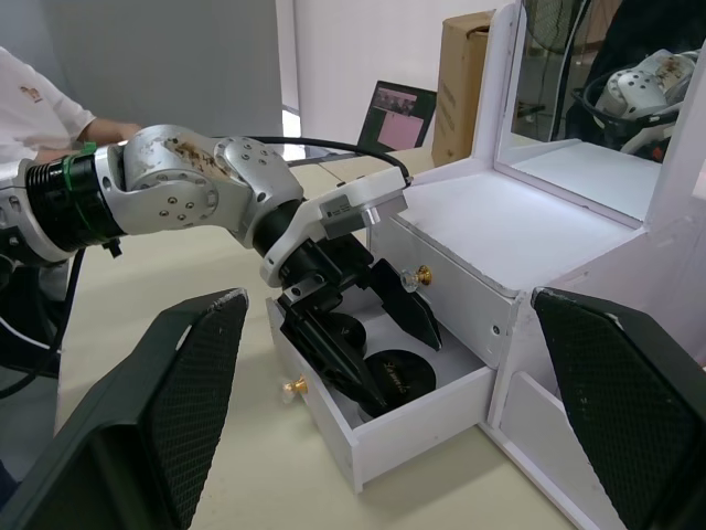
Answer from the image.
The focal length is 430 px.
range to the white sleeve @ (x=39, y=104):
1.058 m.
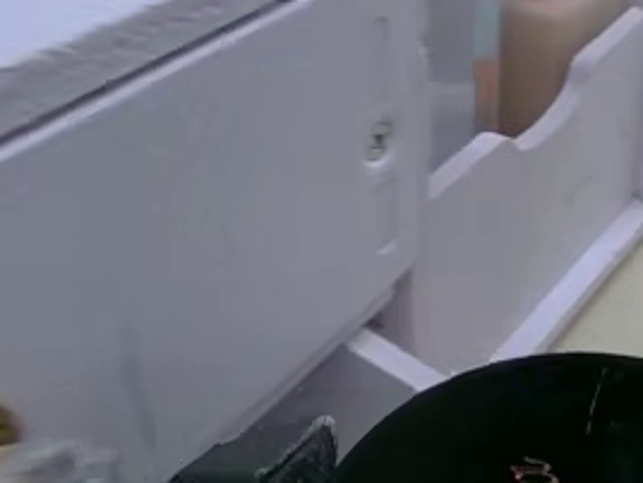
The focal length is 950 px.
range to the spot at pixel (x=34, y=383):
0.092 m.
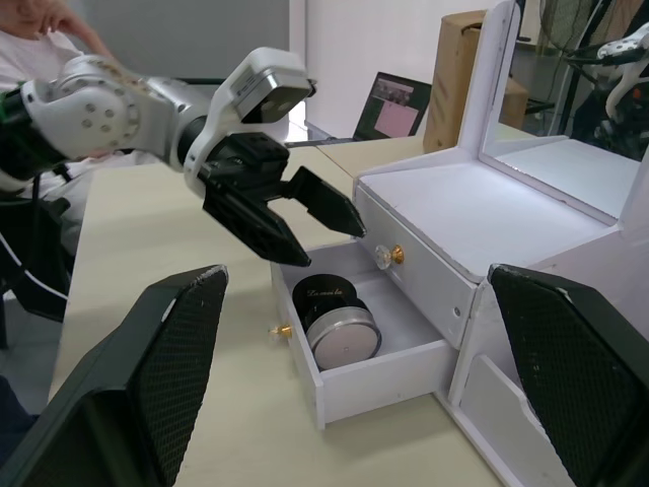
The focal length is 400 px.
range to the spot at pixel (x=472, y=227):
0.268 m.
